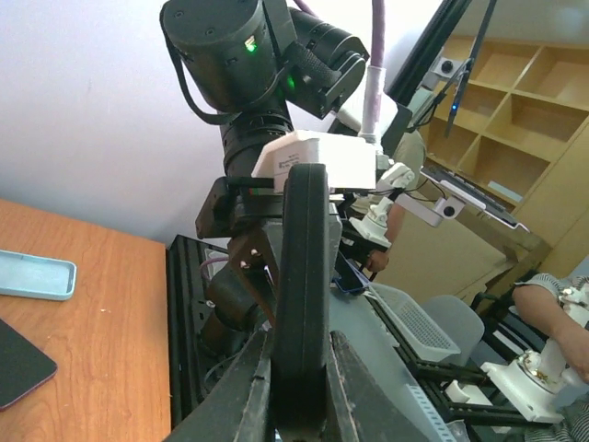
> Find the depth of the light blue case at [35, 277]. [feet]
Approx. 1.6 ft
> From where the camera sits, does the spot at [195, 309] lie nearer than the spot at [252, 23]?
No
> How much more depth does the spot at [577, 138] have than the spot at [466, 321]? [feet]
Approx. 5.7 ft
> Less than 30 ft between the lens and the spot at [449, 237]?
Yes
> Could you estimate how far the spot at [367, 226] is from the camera? [feet]
Approx. 5.0 ft
